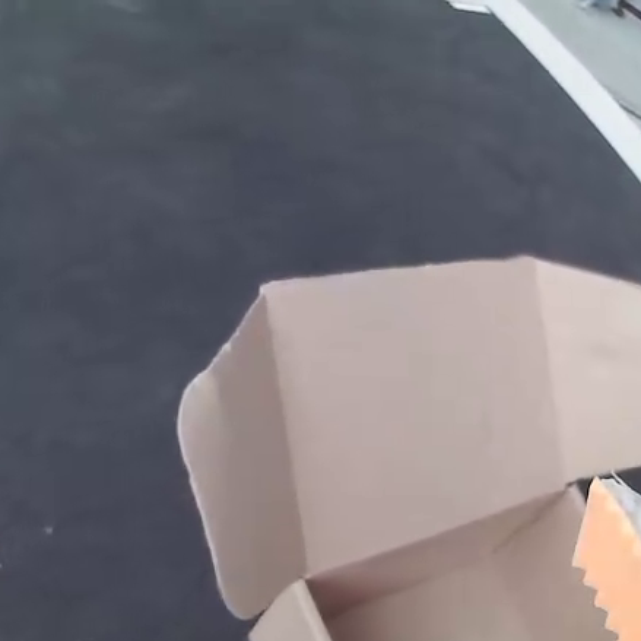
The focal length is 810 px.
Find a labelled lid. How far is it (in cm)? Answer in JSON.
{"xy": [380, 409], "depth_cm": 36.0}
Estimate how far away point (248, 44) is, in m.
0.772
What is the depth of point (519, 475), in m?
0.398
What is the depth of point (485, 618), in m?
0.447
